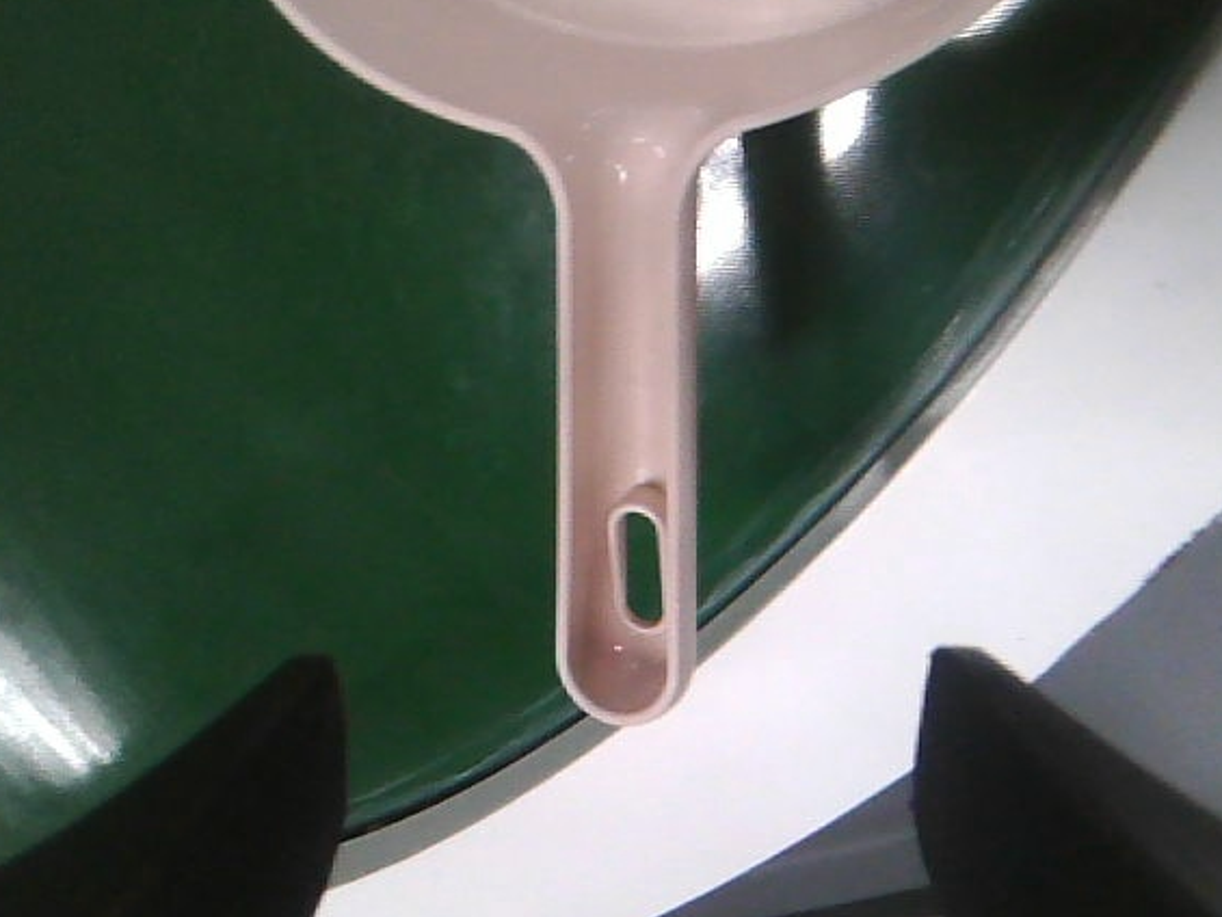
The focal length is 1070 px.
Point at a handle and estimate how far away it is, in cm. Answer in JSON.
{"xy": [626, 184], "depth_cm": 23.1}
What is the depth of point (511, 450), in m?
0.343
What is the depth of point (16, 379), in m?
0.416
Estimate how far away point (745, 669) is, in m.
0.293
